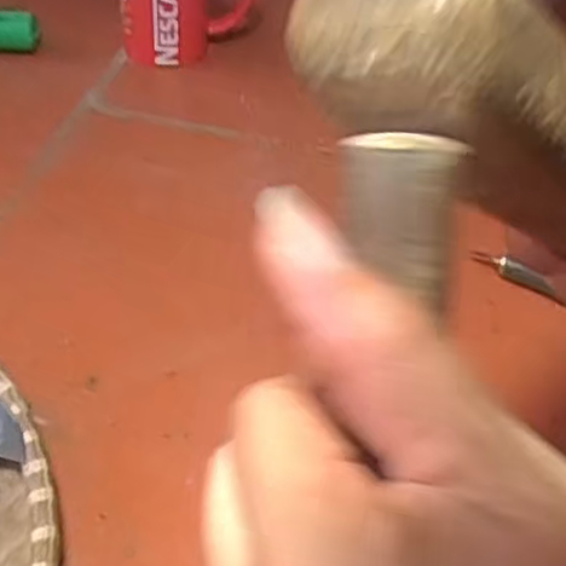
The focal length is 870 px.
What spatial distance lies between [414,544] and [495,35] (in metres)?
0.084

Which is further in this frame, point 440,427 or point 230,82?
point 230,82

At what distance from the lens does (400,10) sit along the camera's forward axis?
0.479ft

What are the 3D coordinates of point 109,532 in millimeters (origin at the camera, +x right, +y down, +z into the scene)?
(-80, 115, 400)

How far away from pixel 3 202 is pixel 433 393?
1.625ft

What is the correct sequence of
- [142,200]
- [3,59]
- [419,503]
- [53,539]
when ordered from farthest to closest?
[3,59] → [142,200] → [53,539] → [419,503]

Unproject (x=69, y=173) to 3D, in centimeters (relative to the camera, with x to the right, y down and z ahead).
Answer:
(-15.0, -7.7, 61.1)

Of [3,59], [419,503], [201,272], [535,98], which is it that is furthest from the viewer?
[3,59]

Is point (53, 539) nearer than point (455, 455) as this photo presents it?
No

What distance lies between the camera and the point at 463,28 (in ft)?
0.465

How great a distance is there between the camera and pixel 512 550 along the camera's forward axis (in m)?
0.125

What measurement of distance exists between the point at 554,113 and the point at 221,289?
0.364m

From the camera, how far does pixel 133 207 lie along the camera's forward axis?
1.911 feet

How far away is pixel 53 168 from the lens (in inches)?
24.21

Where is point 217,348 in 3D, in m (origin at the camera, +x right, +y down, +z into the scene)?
(-0.036, 0.036, 0.481)

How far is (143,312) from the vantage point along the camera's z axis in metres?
0.505

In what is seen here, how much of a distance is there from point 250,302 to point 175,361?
0.061m

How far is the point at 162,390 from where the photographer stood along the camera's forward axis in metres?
0.461

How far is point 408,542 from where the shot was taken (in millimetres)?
124

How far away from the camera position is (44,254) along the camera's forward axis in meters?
0.537

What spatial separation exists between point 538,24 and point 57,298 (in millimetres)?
397

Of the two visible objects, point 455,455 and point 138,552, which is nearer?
point 455,455

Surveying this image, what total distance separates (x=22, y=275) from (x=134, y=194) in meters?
0.106
